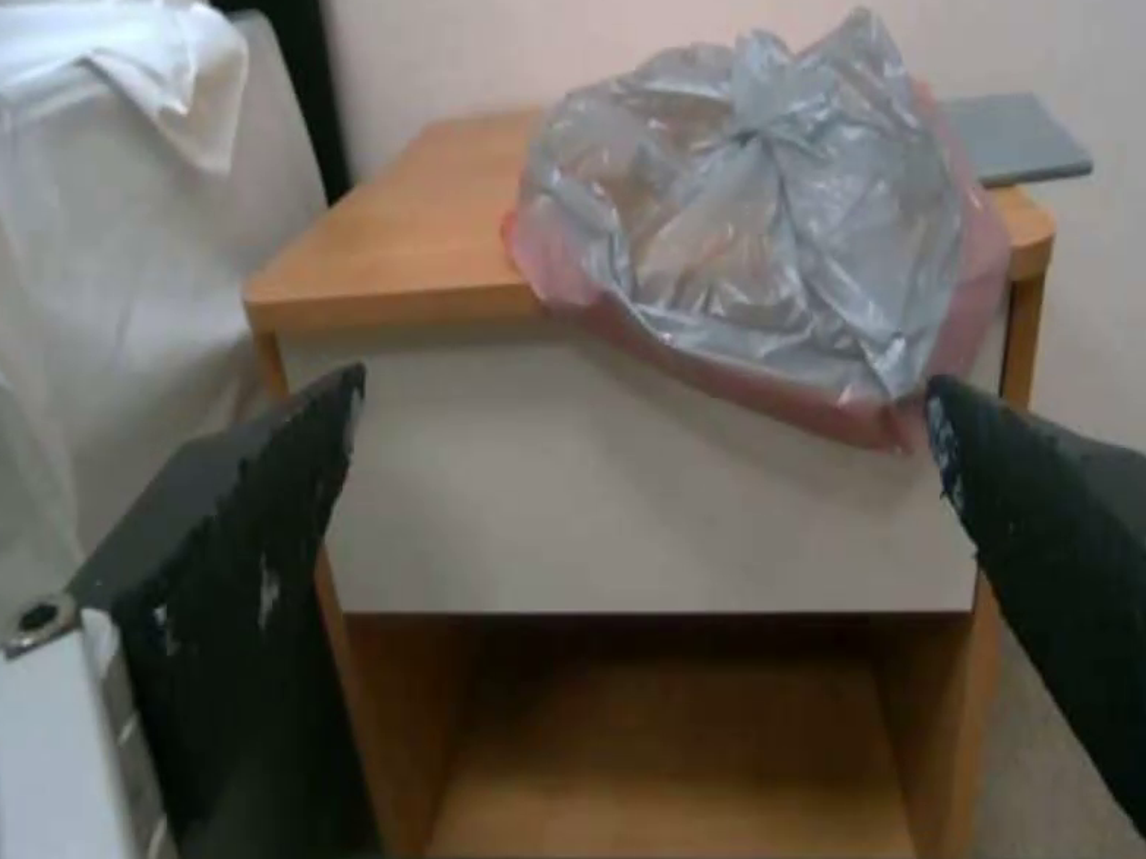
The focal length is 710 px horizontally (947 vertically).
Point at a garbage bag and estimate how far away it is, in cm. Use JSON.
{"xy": [757, 212], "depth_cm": 30.9}
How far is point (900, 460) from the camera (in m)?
0.35
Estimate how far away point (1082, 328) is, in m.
0.63
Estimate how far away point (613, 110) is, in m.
0.37
